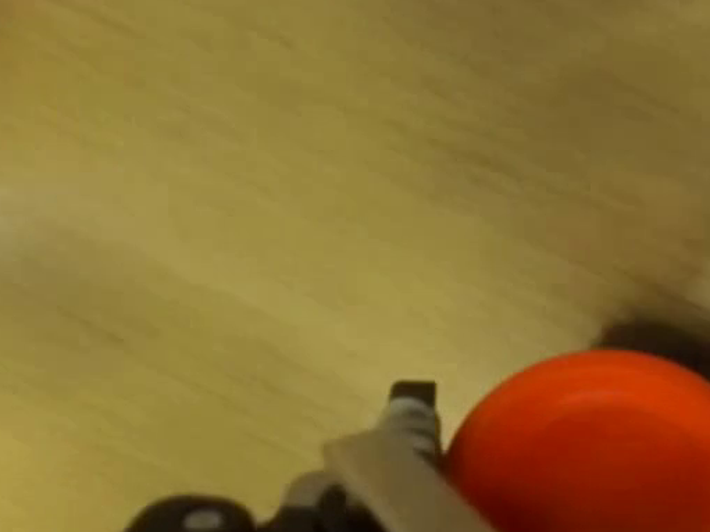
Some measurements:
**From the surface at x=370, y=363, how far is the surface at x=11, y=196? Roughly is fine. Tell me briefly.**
The surface at x=370, y=363 and the surface at x=11, y=196 are 10cm apart.

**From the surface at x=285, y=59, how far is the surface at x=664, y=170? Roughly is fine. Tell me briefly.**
The surface at x=285, y=59 and the surface at x=664, y=170 are 8cm apart.

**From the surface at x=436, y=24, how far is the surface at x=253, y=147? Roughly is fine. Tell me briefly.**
The surface at x=436, y=24 and the surface at x=253, y=147 are 5cm apart.

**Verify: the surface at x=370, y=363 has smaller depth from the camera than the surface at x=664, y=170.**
nope

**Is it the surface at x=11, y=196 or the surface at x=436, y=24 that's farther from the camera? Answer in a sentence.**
Checking the surface at x=11, y=196 against the surface at x=436, y=24, the farther from the camera turns out to be the surface at x=11, y=196.

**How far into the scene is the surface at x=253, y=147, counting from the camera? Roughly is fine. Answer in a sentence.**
In this image, the depth of the surface at x=253, y=147 is roughly 23cm.

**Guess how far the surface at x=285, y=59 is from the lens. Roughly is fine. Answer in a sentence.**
The distance between the lens and the surface at x=285, y=59 is 22cm.

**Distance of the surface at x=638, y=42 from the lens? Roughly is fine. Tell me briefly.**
The surface at x=638, y=42 sits 20cm from the camera.

